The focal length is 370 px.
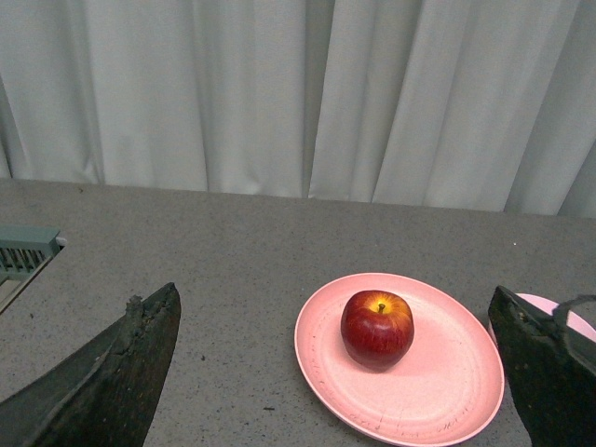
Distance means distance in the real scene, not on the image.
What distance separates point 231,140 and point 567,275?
608mm

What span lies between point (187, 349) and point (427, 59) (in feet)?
1.786

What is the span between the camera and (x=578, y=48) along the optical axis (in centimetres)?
59.6

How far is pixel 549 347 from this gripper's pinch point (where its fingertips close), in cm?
5.0

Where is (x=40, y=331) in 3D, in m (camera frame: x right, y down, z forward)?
(-0.301, 0.119, 0.432)

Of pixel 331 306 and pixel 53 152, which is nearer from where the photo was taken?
pixel 331 306

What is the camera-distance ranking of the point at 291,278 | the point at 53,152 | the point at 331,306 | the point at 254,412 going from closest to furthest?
the point at 254,412, the point at 331,306, the point at 291,278, the point at 53,152

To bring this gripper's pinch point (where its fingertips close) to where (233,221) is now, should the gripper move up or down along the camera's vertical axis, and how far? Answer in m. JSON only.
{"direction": "up", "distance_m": 0.033}

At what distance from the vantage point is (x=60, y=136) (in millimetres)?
682

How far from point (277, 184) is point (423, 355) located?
418 mm

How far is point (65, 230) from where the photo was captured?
1.971ft

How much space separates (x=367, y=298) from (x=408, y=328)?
5.2 centimetres

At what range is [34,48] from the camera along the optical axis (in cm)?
59.9

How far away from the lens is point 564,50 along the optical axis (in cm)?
60.5

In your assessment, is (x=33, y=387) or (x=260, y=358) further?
(x=260, y=358)

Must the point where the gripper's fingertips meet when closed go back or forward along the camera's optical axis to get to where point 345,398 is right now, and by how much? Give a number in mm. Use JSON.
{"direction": "forward", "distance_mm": 276}

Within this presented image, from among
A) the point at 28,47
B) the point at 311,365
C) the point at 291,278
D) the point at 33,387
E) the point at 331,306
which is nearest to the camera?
the point at 33,387

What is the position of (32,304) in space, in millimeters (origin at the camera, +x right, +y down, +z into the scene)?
(-336, 94, 466)

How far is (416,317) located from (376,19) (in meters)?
0.445

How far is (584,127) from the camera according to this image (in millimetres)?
647

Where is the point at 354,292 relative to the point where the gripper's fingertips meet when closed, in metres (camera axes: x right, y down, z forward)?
(0.065, 0.065, 0.389)

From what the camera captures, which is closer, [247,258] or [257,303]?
[257,303]

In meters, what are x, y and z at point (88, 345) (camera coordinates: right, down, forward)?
(-0.041, 0.023, 0.073)

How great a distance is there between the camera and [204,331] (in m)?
0.444

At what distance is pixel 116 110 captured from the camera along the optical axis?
0.650 metres

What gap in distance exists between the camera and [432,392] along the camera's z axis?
1.276 ft

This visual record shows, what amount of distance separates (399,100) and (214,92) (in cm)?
31.2
